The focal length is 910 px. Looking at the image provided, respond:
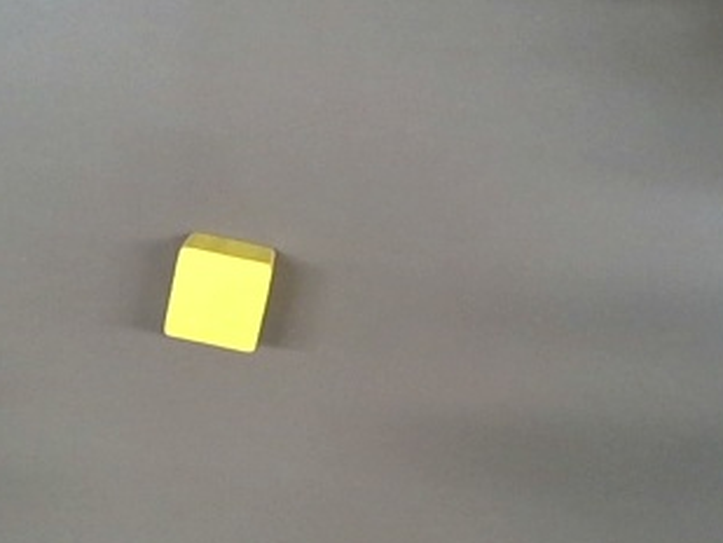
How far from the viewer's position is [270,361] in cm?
53.0

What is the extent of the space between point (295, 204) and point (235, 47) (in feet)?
0.30

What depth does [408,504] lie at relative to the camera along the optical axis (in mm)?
553

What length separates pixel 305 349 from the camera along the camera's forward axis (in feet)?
1.74

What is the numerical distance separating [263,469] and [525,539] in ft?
0.54

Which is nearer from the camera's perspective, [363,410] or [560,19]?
[560,19]

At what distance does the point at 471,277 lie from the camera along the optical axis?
526 mm

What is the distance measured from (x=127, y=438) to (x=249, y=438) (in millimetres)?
74

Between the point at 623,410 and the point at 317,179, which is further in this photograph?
the point at 623,410

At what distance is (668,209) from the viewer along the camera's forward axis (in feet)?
1.72

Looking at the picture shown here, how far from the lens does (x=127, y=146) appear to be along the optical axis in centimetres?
49.9

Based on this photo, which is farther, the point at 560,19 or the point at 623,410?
the point at 623,410

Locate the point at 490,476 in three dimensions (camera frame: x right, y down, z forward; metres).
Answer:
(0.076, 0.123, 0.552)

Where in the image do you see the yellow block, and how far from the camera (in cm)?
[218, 296], 47.1 cm

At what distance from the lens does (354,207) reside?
0.51m

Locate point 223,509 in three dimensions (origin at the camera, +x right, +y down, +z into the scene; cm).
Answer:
(-8.5, 14.6, 54.8)

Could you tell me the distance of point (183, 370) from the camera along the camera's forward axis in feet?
1.73

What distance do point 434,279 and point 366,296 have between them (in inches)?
1.56
